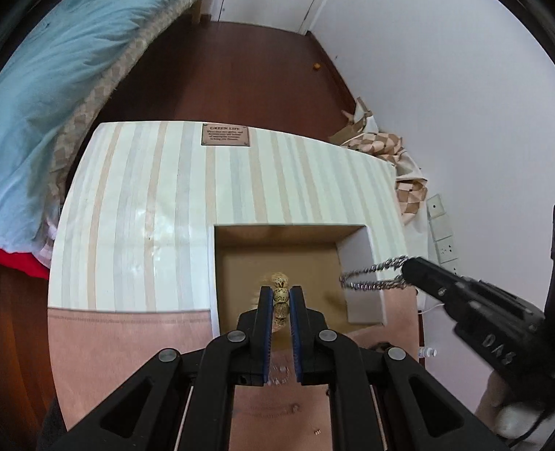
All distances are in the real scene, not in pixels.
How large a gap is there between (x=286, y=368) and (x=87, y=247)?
0.951ft

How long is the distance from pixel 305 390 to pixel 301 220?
22.9 cm

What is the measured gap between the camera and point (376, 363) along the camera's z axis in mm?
61

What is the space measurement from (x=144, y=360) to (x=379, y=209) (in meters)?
0.420

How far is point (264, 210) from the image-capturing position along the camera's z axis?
298 millimetres

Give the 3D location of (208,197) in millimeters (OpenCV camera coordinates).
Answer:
(-90, -37, 281)

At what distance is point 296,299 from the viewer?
0.104m

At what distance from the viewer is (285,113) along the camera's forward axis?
1.051 metres

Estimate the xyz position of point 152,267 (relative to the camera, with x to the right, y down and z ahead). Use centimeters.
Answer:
(-14.5, 4.8, 22.8)

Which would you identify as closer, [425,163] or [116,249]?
[116,249]

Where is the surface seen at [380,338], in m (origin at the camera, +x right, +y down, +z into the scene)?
(0.154, 0.168, 0.280)

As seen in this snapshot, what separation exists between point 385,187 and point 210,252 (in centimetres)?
35.2

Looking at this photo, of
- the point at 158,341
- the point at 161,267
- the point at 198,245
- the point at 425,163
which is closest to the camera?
the point at 158,341

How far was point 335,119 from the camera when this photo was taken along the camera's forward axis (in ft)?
3.830

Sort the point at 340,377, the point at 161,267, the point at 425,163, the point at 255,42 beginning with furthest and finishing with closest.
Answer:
the point at 255,42 > the point at 425,163 > the point at 161,267 > the point at 340,377

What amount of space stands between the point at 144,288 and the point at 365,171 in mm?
403

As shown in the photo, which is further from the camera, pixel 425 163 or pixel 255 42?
pixel 255 42

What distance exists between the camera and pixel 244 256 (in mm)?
263

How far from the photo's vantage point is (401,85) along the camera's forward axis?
0.810m

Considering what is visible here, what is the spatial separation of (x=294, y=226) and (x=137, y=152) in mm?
253

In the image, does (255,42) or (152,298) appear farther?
(255,42)

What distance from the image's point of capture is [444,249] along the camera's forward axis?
677 millimetres

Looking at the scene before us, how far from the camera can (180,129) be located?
12.02 inches
